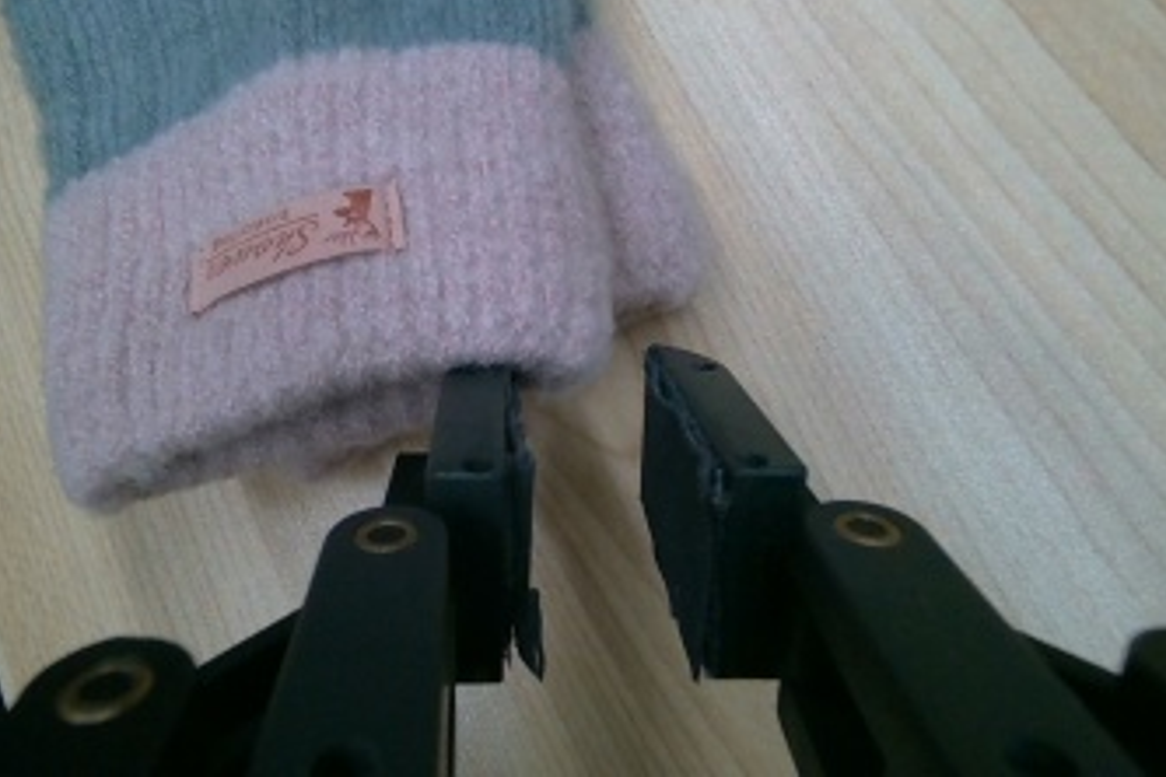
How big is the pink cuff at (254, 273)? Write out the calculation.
Actual size ≈ 8.8 cm
Edges: (47, 326), (594, 189)
Apparent size = √((594 − 47)² + (326 − 189)²) = 564 px
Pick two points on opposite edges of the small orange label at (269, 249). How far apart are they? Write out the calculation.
Actual size ≈ 3.4 cm
Edges: (190, 275), (400, 208)
Apparent size = √((400 − 190)² + (275 − 208)²) = 220 px
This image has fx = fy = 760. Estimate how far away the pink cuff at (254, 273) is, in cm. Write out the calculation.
Depth = focal length × actual size / apparent size = 760 × 8.8 / 564 = 11.9 cm
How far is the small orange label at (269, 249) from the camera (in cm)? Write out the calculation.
Depth = focal length × actual size / apparent size = 760 × 3.4 / 220 = 11.7 cm
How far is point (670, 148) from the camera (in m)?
0.137
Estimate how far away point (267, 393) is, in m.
0.107
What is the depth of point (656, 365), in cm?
9.5
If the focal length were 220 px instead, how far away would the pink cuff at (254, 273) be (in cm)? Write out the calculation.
Depth = focal length × actual size / apparent size = 220 × 8.8 / 564 = 3.4 cm
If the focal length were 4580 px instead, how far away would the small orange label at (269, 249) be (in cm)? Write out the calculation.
Depth = focal length × actual size / apparent size = 4580 × 3.4 / 220 = 70.8 cm
